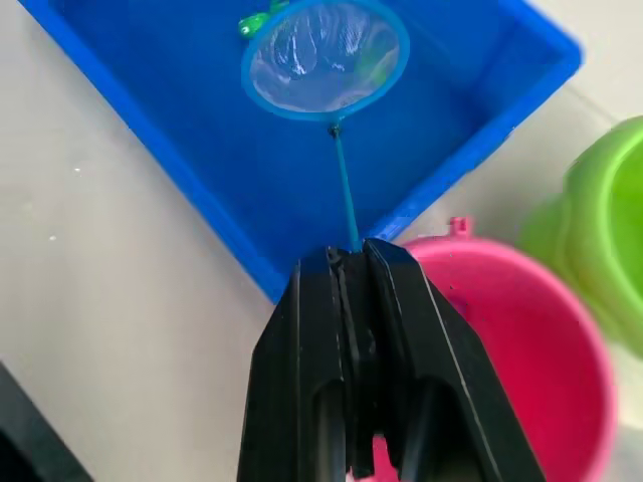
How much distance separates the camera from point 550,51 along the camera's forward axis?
0.201 meters

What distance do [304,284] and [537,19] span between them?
0.695 feet

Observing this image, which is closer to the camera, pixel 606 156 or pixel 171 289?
pixel 606 156

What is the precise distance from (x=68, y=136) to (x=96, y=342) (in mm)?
147

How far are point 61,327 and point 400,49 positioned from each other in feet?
0.809

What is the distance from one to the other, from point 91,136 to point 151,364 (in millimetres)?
164

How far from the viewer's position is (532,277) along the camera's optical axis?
15.4cm

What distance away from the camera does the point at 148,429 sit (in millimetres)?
221

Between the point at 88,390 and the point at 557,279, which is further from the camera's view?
the point at 88,390

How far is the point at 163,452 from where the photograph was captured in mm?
218

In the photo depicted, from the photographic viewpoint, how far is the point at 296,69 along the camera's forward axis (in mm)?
187

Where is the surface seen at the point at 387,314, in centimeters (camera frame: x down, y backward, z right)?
(1.3, -6.4, 1.1)

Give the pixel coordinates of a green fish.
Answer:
[253,22]

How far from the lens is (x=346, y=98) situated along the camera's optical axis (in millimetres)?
190

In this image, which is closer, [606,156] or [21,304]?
[606,156]

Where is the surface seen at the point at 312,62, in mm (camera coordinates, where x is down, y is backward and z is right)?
(-84, -188, -4)

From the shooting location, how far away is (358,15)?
0.173 m

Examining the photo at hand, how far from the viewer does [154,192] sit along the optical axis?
26.2 centimetres
